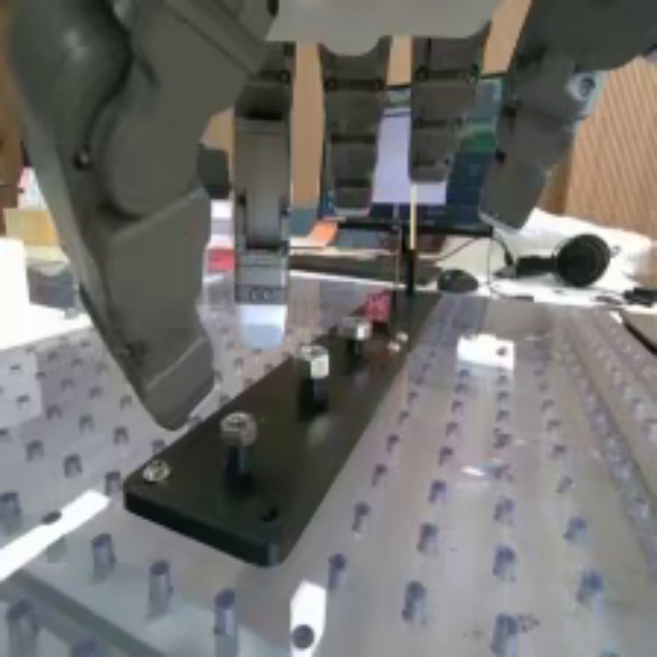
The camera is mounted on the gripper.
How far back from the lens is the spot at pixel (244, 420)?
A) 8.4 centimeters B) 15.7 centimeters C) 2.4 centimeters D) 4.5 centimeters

B)

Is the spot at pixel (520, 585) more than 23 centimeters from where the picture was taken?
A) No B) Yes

A)

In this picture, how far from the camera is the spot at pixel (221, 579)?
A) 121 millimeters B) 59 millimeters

A)

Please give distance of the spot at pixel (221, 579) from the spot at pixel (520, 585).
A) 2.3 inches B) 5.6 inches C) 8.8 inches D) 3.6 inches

D)

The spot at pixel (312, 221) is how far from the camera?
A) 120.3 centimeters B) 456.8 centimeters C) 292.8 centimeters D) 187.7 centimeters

C)

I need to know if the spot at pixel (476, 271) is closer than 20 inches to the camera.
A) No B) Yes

A)

